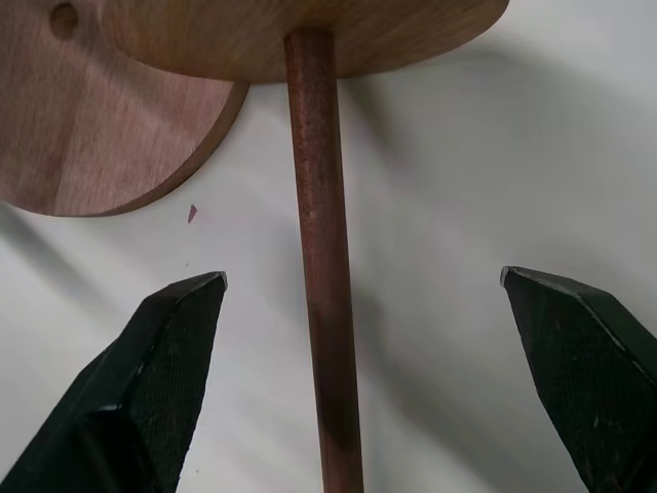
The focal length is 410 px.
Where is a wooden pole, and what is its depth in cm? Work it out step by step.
Location: (322, 308)
Opposite edges: (303, 262), (348, 259)
Span in the image = √((348 - 303)² + (262 - 259)²) = 45 px
Physical span ≈ 1.1 cm
Distance from the camera = focal length · physical span / span in the image = 410 · 1.1 / 45 = 10.0 cm
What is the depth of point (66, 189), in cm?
15.8
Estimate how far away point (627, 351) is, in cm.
6.2
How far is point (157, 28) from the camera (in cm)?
9.2
